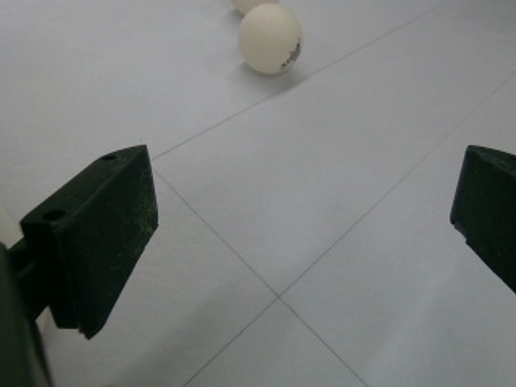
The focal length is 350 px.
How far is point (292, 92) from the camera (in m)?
0.217
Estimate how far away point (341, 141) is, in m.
0.194
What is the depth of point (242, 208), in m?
0.158
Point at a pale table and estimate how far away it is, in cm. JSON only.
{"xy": [360, 186], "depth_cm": 17.5}
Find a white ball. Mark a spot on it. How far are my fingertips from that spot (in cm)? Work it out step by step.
Where the fingertips would meet: pixel (297, 178), depth ≈ 10.8 cm
White ball: pixel (268, 39), depth ≈ 20.0 cm
Forward = object depth - fingertip depth = 20.0 - 10.8 = 9.2 cm
Right of the fingertips ≈ -1.2 cm
Down from the fingertips ≈ -8.4 cm
Total distance = √(forward² + right² + down²) = √(9.2² + (-1.2)² + (-8.4)²) = 12.5 cm
